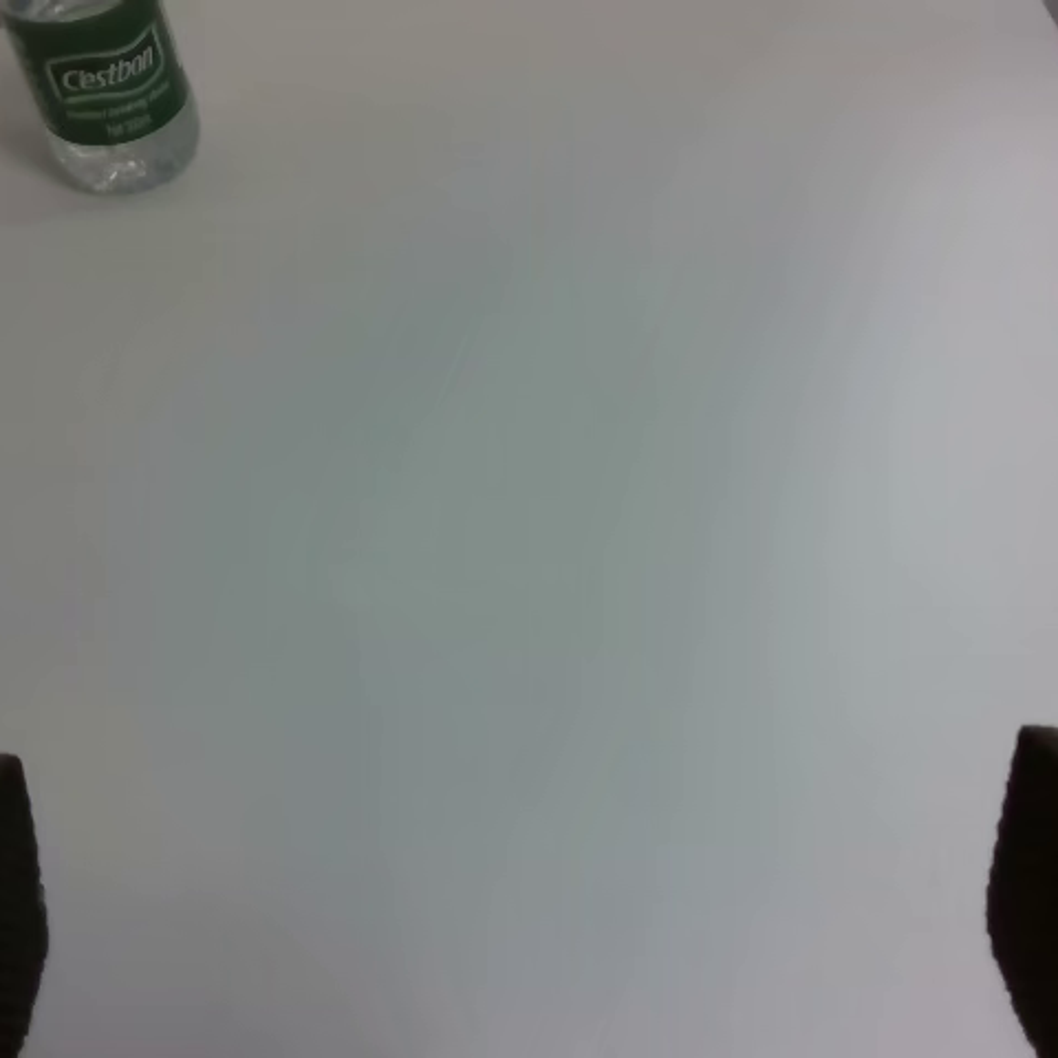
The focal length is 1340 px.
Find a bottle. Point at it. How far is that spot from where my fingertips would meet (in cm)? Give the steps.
Where the fingertips would meet: pixel (519, 864), depth: about 12.0 cm
Bottle: pixel (104, 95), depth: about 45.1 cm
Forward = object depth - fingertip depth = 45.1 - 12.0 = 33.1 cm
Right of the fingertips: about -13.1 cm
Down from the fingertips: about -17.4 cm
Total distance = sqrt(forward^2 + right^2 + down^2) = sqrt(33.1^2 + (-13.1)^2 + (-17.4)^2) = 39.6 cm
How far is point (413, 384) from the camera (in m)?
0.430
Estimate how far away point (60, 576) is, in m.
0.390
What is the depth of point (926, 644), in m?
0.366
